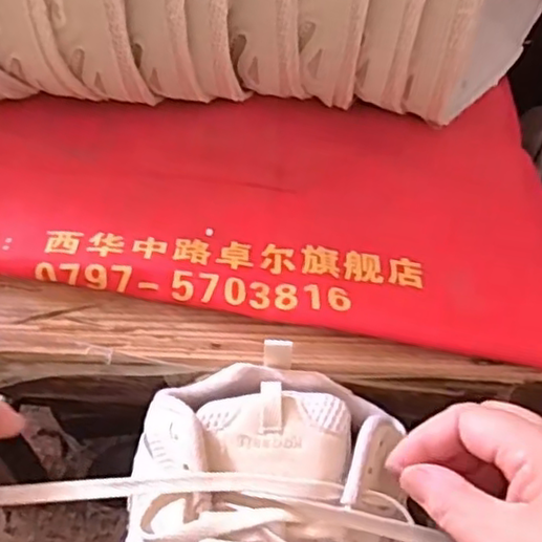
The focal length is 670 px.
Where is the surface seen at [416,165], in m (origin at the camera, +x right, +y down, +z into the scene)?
(0.099, -0.072, 0.465)

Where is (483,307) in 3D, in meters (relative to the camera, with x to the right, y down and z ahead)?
(0.126, 0.021, 0.416)

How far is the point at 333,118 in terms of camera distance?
0.473 metres

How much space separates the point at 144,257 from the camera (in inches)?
15.84

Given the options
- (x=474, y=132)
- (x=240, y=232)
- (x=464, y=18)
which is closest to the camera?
(x=464, y=18)

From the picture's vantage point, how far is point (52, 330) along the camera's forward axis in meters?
0.386

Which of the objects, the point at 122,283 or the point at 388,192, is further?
the point at 388,192

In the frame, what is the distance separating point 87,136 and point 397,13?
22.1cm

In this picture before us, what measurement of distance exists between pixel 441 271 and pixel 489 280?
0.029 metres

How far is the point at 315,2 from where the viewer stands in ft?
1.291

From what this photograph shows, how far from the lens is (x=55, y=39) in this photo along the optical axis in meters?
0.402

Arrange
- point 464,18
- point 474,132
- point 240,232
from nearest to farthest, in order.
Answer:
point 464,18 < point 240,232 < point 474,132

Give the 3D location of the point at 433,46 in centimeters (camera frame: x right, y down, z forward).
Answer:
(9.7, -13.4, 40.3)

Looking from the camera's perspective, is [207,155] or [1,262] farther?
[207,155]

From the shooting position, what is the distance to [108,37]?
39.6 cm

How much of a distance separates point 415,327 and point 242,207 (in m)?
0.130

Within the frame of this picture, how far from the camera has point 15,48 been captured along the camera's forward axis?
41.2 centimetres

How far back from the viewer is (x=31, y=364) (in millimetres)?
386

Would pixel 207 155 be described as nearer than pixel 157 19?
No

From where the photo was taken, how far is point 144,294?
0.395 m

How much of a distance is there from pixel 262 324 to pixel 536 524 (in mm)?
175

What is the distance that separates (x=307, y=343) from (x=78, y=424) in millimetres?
439

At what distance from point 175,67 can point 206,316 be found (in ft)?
0.524
